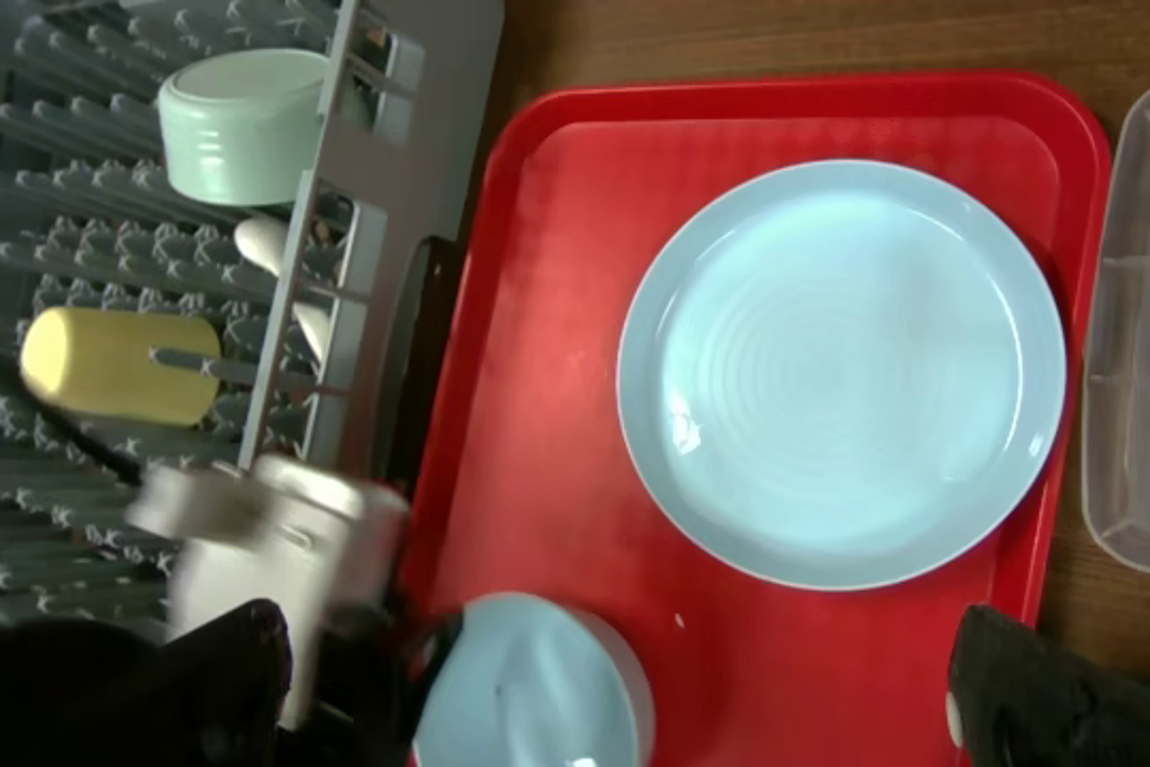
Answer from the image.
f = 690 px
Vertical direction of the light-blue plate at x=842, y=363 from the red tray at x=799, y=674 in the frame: up
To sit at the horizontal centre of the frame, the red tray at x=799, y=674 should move left.
